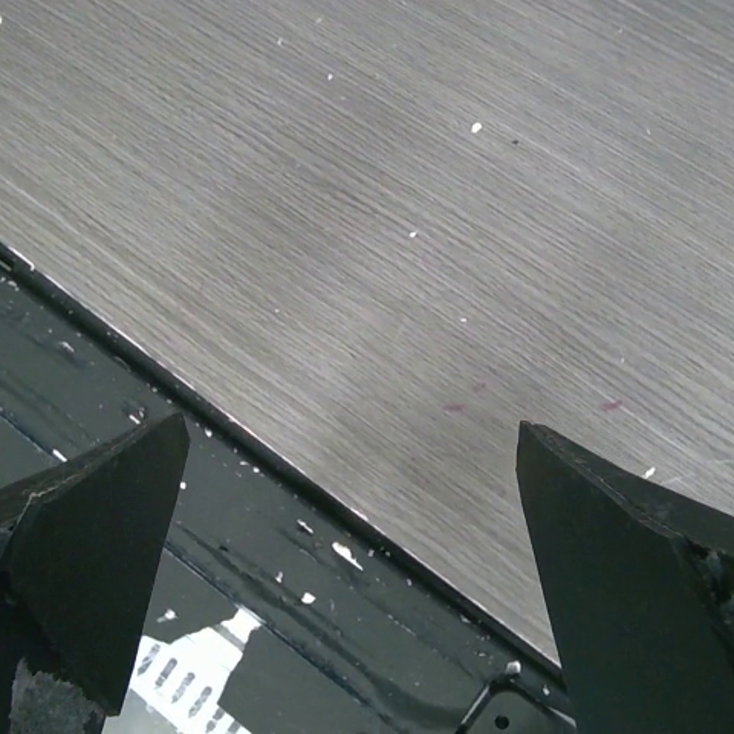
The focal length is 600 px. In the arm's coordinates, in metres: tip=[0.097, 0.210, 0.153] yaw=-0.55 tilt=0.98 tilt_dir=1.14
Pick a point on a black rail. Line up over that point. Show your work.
Black rail: pixel (250, 565)
Going straight down, the gripper lands at: (401, 432)
Error right in the image ≈ -0.073 m
Error up in the image ≈ -0.066 m
Image right, in the arm's axes = (cos(yaw), sin(yaw)) = (cos(-0.55), sin(-0.55)) = (0.853, -0.523)
Image up, in the arm's axes = (-sin(yaw), cos(yaw)) = (0.523, 0.853)
Move = error right × image right + error up × image up = -0.073 × (0.853, -0.523) + (-0.066) × (0.523, 0.853) = (-0.097, -0.018) m
Goal = tip + move = (0.097, 0.210) + (-0.097, -0.018) = (0.000, 0.192) m
Length of the move = √((-0.097)² + (-0.018)²) = 0.099 m
Lined up already (within 0.02 m)? 0.099 ≥ 0.02, so no
